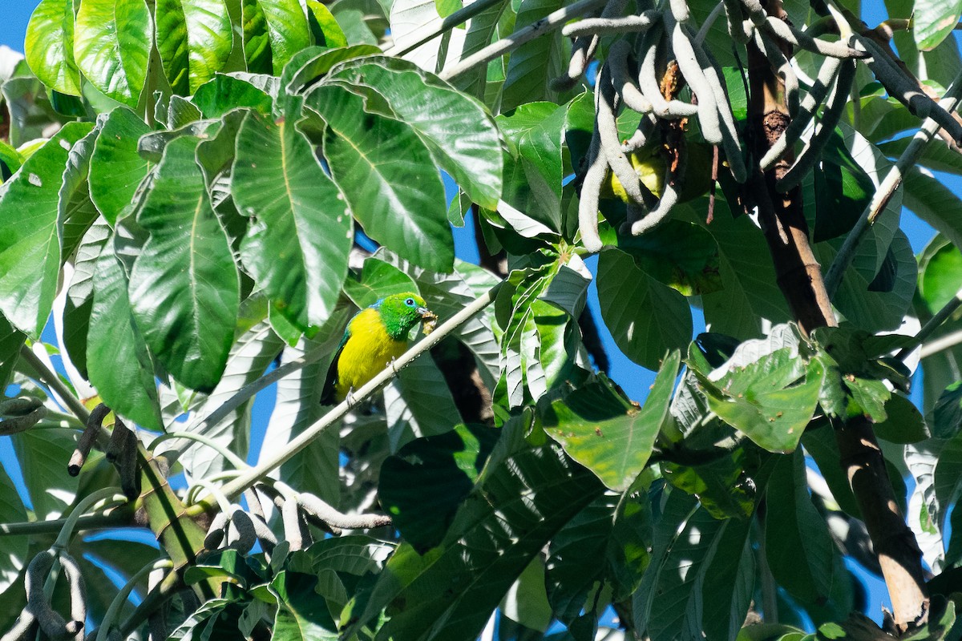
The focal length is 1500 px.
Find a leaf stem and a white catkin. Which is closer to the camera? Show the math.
Leaf stem: at (345, 405), depth ≈ 158.6 cm
White catkin: at (722, 111), depth ≈ 133.1 cm
Compare the depths: 133.1 < 158.6
Closer to the camera: white catkin
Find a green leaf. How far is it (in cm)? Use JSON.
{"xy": [183, 273], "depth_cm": 115.4}
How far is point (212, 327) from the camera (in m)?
1.138
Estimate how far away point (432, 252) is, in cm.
115.0
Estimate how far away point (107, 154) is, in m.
1.326
